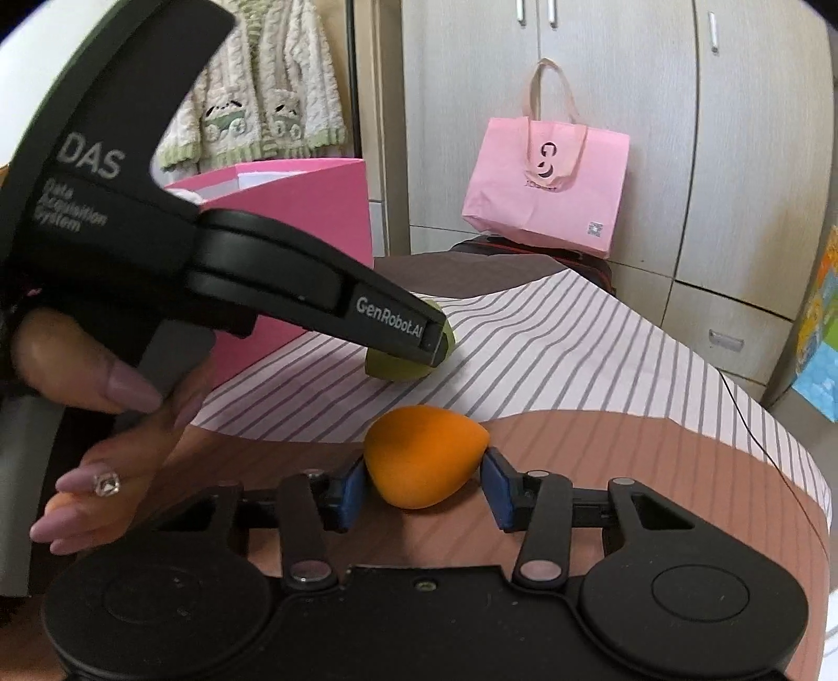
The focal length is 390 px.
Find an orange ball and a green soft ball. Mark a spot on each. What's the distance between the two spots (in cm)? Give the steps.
Orange ball: at (423, 452), depth: about 12.7 cm
Green soft ball: at (379, 365), depth: about 20.4 cm
Gap in the image plane: about 3.7 cm
Depth gap = 20.4 - 12.7 = 7.7 cm
Total distance = sqrt(gap in the image plane^2 + depth gap^2) = sqrt(3.7^2 + 7.7^2) = 8.5 cm
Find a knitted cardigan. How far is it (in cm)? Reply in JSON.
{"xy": [266, 98], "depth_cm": 81.9}
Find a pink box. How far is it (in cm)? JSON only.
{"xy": [321, 197], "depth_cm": 23.2}
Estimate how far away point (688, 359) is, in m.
0.24
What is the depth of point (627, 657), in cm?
3.6
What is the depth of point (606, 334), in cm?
27.4
